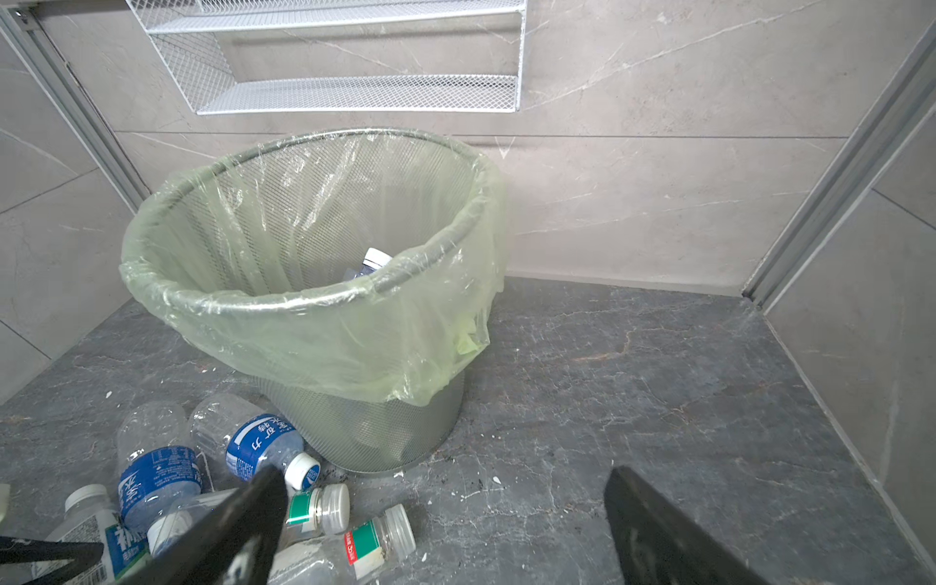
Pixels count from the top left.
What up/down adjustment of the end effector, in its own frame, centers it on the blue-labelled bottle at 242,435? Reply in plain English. Move 20.1 centimetres down.
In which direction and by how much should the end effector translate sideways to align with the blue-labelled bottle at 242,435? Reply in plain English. Roughly 21.7 centimetres to the left.
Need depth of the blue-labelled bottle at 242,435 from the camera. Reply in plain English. Looks like 35.3 centimetres.
